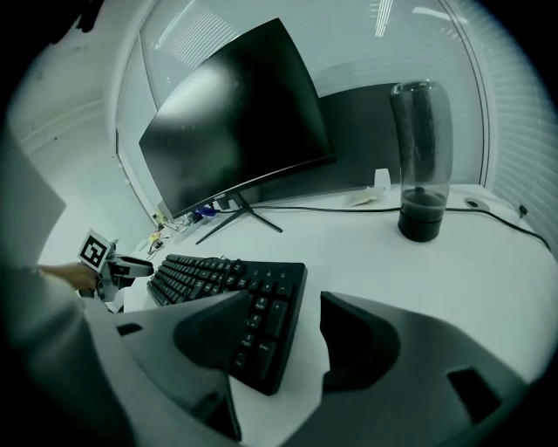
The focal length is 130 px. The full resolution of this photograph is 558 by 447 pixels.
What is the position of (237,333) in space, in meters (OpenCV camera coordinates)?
(-0.029, 0.073, 0.072)

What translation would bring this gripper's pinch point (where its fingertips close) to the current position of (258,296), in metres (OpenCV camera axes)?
(-0.017, 0.023, 0.023)

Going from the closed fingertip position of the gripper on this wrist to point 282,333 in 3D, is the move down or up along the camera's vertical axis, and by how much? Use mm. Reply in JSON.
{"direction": "down", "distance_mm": 42}

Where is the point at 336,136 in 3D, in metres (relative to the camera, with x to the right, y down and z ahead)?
(0.133, -0.210, 0.265)

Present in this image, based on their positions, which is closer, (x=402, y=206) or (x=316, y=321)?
(x=316, y=321)

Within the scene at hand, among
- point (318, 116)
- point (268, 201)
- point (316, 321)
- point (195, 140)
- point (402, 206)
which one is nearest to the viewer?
point (316, 321)

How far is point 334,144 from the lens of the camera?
0.912ft

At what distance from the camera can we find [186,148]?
0.298 meters

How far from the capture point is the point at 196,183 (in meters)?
0.353

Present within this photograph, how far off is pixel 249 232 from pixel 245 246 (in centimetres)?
5.5

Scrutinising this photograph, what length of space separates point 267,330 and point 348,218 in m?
0.235

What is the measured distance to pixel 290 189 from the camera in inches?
15.76

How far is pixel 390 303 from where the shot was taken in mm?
106

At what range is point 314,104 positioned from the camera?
190 millimetres

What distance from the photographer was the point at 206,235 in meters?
0.430

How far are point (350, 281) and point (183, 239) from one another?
26.40 inches

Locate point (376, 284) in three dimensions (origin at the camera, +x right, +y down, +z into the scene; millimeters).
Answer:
(114, 70, 130)

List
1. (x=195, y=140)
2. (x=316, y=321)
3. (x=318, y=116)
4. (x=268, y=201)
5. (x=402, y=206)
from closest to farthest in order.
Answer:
(x=316, y=321), (x=402, y=206), (x=318, y=116), (x=195, y=140), (x=268, y=201)

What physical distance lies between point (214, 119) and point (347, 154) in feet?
1.086

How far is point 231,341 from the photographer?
0.210ft

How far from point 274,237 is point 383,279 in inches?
8.42

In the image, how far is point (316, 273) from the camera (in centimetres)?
17.8

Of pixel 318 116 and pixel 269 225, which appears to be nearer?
pixel 318 116

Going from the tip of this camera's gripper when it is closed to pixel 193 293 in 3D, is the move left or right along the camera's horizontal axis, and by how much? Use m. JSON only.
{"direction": "left", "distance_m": 0.121}

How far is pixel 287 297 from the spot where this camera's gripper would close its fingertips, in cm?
2.6

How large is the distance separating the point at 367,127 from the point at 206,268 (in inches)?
17.18

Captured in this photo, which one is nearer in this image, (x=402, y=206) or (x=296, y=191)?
(x=402, y=206)
